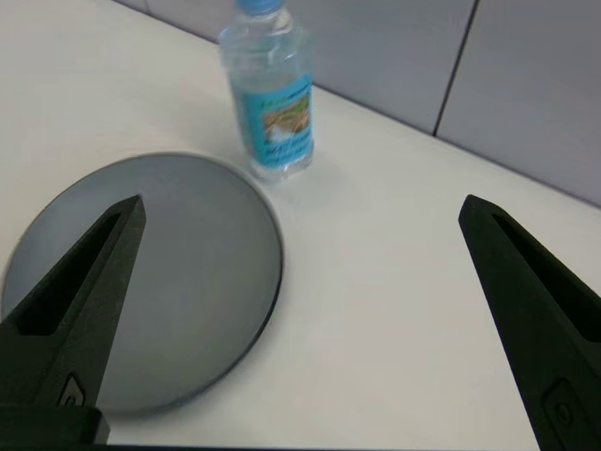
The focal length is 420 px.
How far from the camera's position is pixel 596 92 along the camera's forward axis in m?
0.291

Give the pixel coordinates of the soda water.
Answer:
(272, 95)

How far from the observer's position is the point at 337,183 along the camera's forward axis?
38.3cm

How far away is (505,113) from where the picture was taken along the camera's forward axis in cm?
34.3

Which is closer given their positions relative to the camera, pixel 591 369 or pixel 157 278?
pixel 591 369

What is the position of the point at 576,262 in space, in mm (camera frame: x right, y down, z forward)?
(205, 28, 329)

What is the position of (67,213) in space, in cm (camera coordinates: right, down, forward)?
(-20.8, -1.1, 35.3)

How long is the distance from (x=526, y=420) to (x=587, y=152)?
196 millimetres

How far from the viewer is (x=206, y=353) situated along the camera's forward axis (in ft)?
0.926

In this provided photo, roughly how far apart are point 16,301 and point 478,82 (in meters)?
0.403

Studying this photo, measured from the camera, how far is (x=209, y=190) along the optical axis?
0.360 m

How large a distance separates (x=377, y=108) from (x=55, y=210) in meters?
0.320

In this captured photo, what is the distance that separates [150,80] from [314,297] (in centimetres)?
33.7

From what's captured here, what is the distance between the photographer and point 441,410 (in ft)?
0.895

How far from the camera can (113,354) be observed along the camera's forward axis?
29.0 cm

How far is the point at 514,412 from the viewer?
0.271m

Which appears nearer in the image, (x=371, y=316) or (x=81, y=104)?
(x=371, y=316)

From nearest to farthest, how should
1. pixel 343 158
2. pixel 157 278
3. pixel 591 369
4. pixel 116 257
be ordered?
1. pixel 591 369
2. pixel 116 257
3. pixel 157 278
4. pixel 343 158
